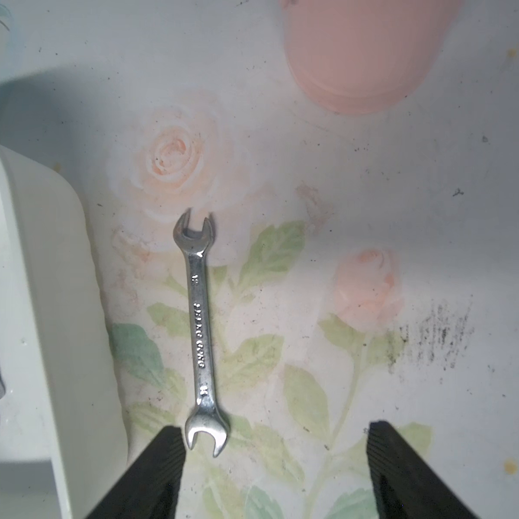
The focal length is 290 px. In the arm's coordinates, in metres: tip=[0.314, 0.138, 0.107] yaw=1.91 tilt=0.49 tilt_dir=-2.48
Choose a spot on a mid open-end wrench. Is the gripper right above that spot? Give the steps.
Mid open-end wrench: pixel (204, 420)
Where the gripper would land: (292, 350)
Gap right in the picture ≈ -0.058 m
Gap up in the picture ≈ -0.045 m
Picture right, in the arm's axes = (cos(yaw), sin(yaw)) = (cos(1.91), sin(1.91)) = (-0.333, 0.943)
Picture up, in the arm's axes = (-sin(yaw), cos(yaw)) = (-0.943, -0.333)
Move = gap right * picture right + gap up * picture up = -0.058 * (-0.333, 0.943) + (-0.045) * (-0.943, -0.333) = (0.062, -0.040) m
New position = tip + move = (0.314, 0.138) + (0.062, -0.040) = (0.376, 0.098) m
Distance to move = sqrt(0.062^2 + (-0.040)^2) = 0.074 m
Lined up (within 0.02 m)? 0.074 >= 0.02, so no
